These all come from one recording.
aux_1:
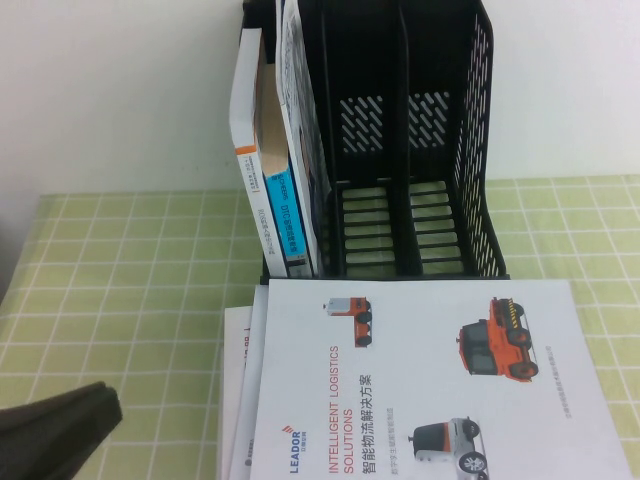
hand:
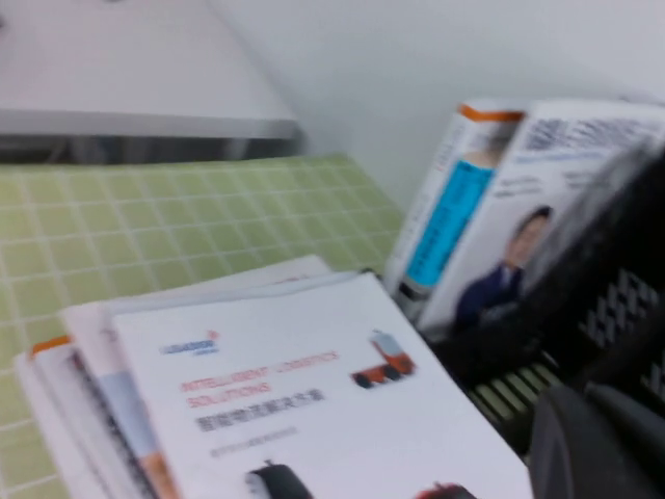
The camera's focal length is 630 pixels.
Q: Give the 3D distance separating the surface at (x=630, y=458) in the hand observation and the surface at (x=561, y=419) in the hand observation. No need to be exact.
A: 13 mm.
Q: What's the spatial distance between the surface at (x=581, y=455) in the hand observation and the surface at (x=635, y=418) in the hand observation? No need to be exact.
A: 18 mm.
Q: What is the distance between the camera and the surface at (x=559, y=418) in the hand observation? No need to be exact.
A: 99 mm.
